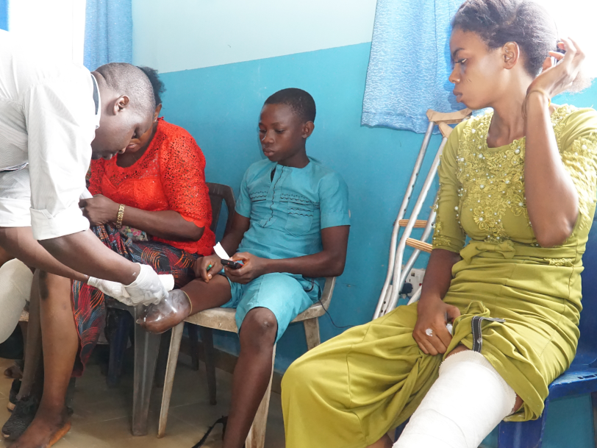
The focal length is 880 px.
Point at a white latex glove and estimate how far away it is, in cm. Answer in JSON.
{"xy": [124, 292], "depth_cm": 221.9}
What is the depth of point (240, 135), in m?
3.03
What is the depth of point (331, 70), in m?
2.70
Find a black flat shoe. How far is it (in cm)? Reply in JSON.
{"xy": [20, 418], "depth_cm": 249.6}
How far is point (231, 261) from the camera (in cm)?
247.5
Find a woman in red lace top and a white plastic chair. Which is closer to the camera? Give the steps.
Woman in red lace top: pixel (138, 239), depth ~ 266.4 cm
White plastic chair: pixel (230, 326), depth ~ 239.4 cm
Compare the depths: 239.4 < 266.4
Answer: white plastic chair
